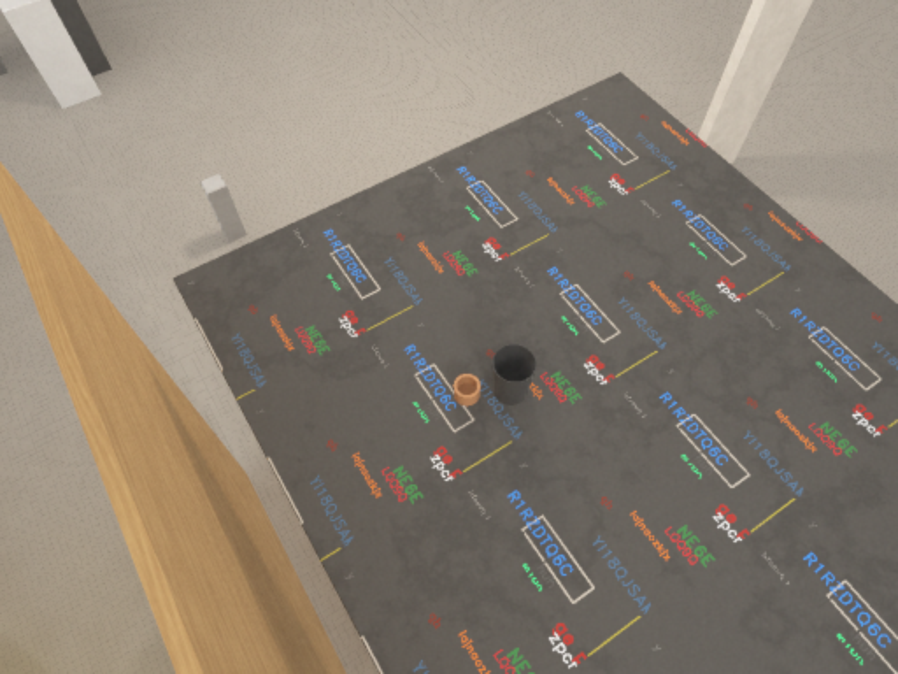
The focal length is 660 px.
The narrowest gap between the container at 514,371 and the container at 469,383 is 0.8 inches.
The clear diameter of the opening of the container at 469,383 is 1.3 inches.
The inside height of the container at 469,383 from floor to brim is 0.9 inches.
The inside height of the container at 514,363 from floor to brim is 3.3 inches.
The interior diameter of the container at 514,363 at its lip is 2.6 inches.
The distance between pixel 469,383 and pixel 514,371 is 3.2 inches.
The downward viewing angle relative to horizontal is 59 degrees.
